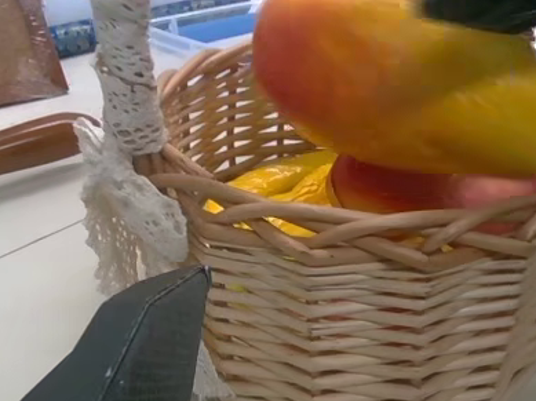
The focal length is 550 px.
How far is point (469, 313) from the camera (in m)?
0.162
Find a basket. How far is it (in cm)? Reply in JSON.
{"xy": [383, 328], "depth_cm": 16.6}
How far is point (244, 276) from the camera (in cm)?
16.9
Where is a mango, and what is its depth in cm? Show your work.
Location: (390, 87)
Endpoints: (398, 169), (419, 16)
Size in pixels = sqrt((419 - 398)^2 + (169 - 16)^2) = 154 px
Real size: about 4.7 cm
Distance from the camera = focal length * real size / size in pixels = 550 * 4.7 / 154 = 16.8 cm
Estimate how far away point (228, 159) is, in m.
0.296
